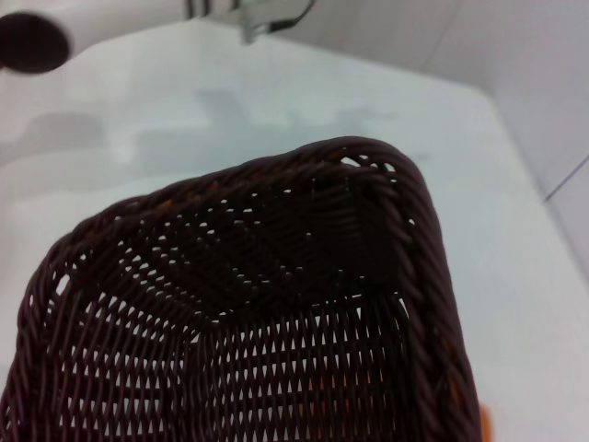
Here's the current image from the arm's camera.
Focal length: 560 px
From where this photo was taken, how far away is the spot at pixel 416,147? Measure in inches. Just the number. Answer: 28.2
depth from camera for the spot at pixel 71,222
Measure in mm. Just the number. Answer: 496
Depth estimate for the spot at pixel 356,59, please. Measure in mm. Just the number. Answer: 834
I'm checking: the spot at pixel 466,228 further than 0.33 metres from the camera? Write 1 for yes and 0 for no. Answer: 1
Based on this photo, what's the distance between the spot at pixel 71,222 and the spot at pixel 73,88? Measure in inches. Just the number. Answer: 7.5
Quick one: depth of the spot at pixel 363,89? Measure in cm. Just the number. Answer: 77.8
